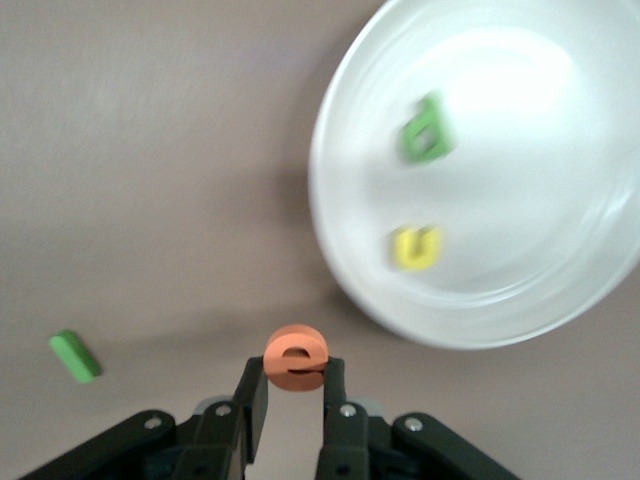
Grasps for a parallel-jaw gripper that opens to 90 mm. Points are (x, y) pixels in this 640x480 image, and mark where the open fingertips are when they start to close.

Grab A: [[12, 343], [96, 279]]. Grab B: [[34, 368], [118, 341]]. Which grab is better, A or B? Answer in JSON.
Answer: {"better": "B", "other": "misses"}

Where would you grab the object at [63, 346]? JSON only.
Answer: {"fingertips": [[52, 365], [101, 343]]}

